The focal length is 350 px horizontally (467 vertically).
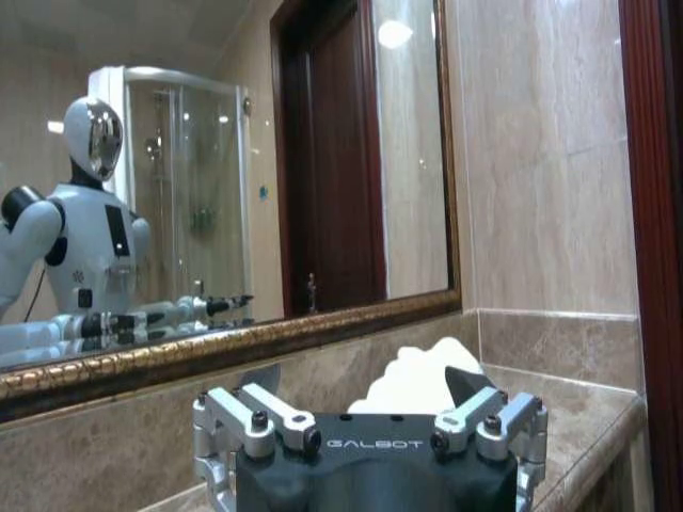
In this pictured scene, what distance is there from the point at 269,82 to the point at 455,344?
62.06 inches

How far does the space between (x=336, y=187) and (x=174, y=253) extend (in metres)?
1.096

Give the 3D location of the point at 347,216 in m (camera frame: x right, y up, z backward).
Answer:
(0.002, 0.138, -1.553)

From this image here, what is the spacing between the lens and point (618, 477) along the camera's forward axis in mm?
669

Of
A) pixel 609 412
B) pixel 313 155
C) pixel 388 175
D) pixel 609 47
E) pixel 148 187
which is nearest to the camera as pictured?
pixel 609 412

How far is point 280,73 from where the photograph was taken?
5.898ft

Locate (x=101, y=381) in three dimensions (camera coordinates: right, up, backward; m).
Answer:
(-0.320, -0.122, -0.452)

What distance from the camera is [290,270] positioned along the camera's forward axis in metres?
1.760

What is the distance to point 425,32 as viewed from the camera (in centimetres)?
114.0

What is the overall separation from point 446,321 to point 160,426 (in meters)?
0.665

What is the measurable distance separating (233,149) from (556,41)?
5.836 feet

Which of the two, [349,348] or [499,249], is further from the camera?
[499,249]

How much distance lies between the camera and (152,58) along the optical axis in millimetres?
2317

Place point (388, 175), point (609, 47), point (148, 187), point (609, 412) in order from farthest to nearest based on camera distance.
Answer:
point (148, 187), point (388, 175), point (609, 47), point (609, 412)

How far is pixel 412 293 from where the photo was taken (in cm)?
117.3

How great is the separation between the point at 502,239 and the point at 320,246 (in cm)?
95.0

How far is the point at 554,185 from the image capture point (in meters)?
0.849

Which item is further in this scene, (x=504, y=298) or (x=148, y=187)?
(x=148, y=187)

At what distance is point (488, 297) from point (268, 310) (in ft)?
4.128

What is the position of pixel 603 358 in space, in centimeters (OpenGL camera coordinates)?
(55.9, -16.7, -75.8)

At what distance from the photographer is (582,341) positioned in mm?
789

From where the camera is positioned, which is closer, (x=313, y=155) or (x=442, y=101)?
(x=442, y=101)

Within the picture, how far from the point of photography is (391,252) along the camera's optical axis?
1.244 metres
